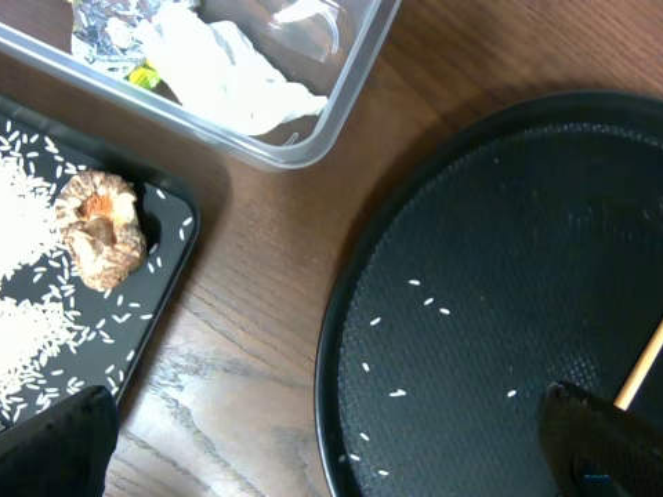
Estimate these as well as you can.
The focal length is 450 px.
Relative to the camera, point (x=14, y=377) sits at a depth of 10 inches.
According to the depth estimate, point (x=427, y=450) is 11 inches from the camera.
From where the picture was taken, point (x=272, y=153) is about 11 inches away.
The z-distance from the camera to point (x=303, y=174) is 11 inches.
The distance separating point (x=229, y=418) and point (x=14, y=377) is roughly 5 inches.
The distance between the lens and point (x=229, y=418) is 11 inches.
